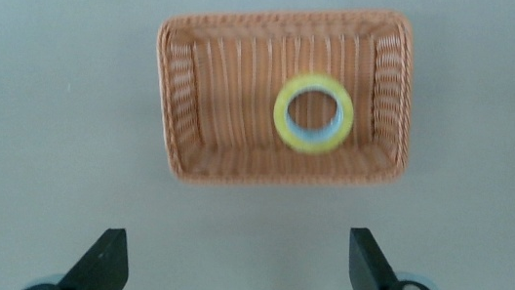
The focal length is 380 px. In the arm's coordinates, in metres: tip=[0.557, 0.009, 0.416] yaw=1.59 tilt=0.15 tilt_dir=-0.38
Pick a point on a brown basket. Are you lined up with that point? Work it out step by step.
Brown basket: at (224, 64)
Where the gripper would land: (273, 71)
Gap right in the picture ≈ -0.073 m
Gap up in the picture ≈ 0.012 m
Picture right, in the arm's axes = (cos(yaw), sin(yaw)) = (cos(1.59), sin(1.59)) = (-0.019, 1.000)
Picture up, in the arm's axes = (-sin(yaw), cos(yaw)) = (-1.000, -0.019)
Move = gap right × picture right + gap up × picture up = -0.073 × (-0.019, 1.000) + 0.012 × (-1.000, -0.019) = (-0.011, -0.073) m
New position = tip + move = (0.557, 0.009) + (-0.011, -0.073) = (0.546, -0.064) m
Length of the move = √((-0.011)² + (-0.073)²) = 0.074 m
Lined up (within 0.02 m)? 0.074 ≥ 0.02, so no
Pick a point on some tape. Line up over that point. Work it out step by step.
Tape: at (306, 141)
Where the gripper would land: (273, 71)
Gap right in the picture ≈ 0.047 m
Gap up in the picture ≈ -0.091 m
Picture right, in the arm's axes = (cos(yaw), sin(yaw)) = (cos(1.59), sin(1.59)) = (-0.019, 1.000)
Picture up, in the arm's axes = (-sin(yaw), cos(yaw)) = (-1.000, -0.019)
Move = gap right × picture right + gap up × picture up = 0.047 × (-0.019, 1.000) + (-0.091) × (-1.000, -0.019) = (0.090, 0.049) m
New position = tip + move = (0.557, 0.009) + (0.090, 0.049) = (0.647, 0.058) m
Length of the move = √(0.090² + 0.049²) = 0.102 m
Lined up before moving (within 0.02 m)? 0.102 ≥ 0.02, so no
